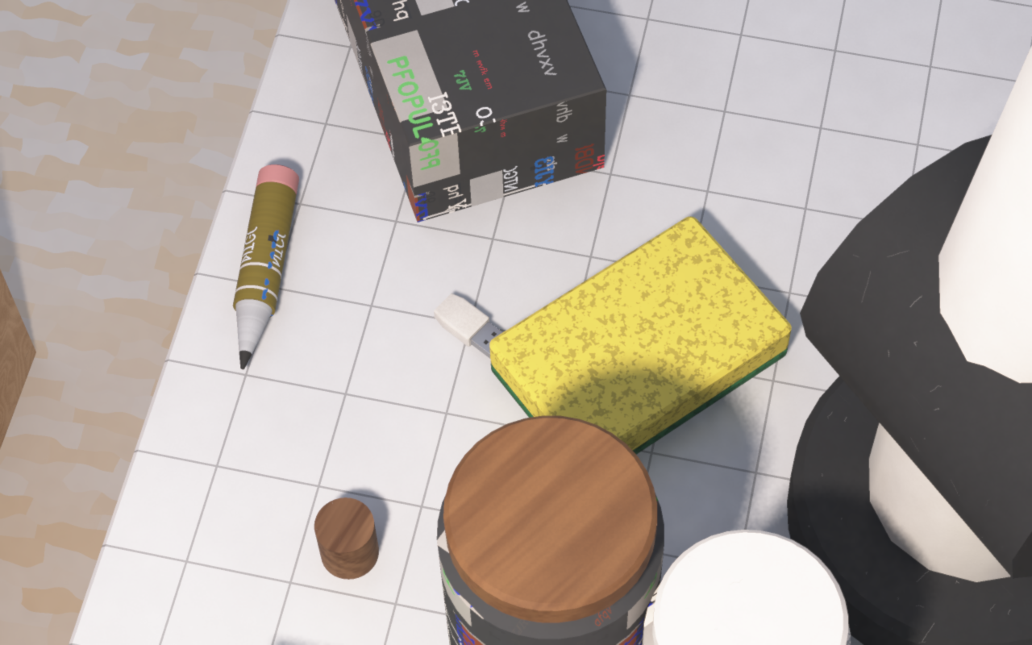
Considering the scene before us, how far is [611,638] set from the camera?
787 millimetres

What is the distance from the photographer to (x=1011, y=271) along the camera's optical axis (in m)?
0.710

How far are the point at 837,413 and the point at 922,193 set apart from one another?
16.5 centimetres

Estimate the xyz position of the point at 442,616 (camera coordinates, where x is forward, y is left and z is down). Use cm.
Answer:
(91.1, 3.0, 12.1)

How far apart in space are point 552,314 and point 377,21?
154 millimetres

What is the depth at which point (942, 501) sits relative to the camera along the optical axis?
2.723 feet

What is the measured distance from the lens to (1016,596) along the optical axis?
34.40 inches

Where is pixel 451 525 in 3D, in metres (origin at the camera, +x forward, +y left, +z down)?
(0.770, 0.022, 0.071)

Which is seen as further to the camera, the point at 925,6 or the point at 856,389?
the point at 925,6

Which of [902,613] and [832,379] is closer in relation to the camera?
[902,613]

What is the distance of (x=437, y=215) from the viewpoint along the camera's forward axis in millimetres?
1004

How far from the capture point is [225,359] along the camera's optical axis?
3.188 feet

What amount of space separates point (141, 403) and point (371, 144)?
0.720 metres

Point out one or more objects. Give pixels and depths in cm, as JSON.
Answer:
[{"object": "USB stick", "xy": [466, 323], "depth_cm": 96.9}, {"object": "jar", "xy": [549, 538], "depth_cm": 76.7}]

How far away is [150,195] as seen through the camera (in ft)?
5.867

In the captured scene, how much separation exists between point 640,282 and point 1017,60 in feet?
0.744

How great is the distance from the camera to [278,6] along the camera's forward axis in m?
1.879
